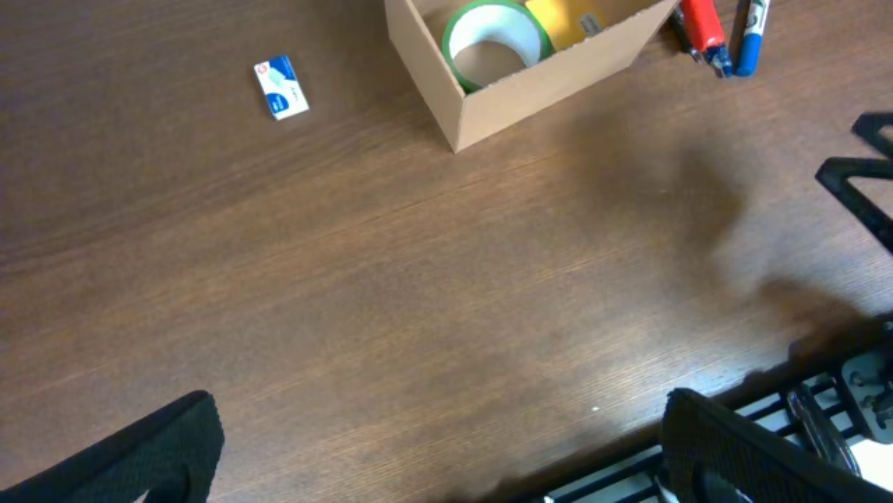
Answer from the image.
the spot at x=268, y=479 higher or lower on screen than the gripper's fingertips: lower
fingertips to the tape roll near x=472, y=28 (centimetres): 39.0
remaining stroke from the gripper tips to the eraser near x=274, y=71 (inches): 14.3
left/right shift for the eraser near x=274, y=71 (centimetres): 15.6 left
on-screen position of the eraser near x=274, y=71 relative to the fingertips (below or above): above
